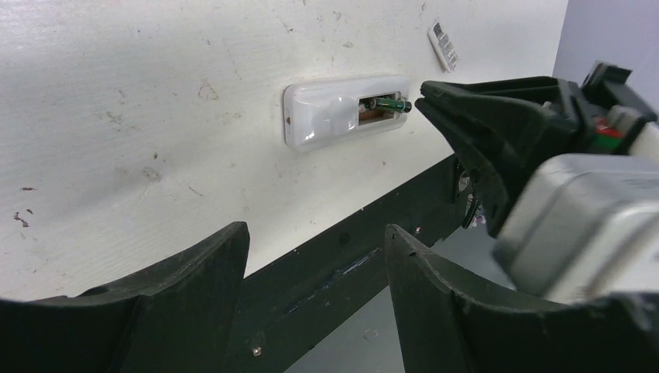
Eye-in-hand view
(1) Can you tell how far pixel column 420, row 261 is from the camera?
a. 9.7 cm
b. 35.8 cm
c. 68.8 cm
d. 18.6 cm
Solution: a.
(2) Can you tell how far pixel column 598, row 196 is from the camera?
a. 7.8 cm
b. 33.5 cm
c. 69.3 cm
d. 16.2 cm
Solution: a.
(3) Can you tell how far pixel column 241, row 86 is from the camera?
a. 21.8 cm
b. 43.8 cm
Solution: a.
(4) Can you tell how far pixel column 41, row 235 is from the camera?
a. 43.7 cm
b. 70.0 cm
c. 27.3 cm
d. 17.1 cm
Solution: d.
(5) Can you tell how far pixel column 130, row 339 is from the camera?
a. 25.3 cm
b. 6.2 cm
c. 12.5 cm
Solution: b.
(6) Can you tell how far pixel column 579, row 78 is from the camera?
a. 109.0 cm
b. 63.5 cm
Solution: b.
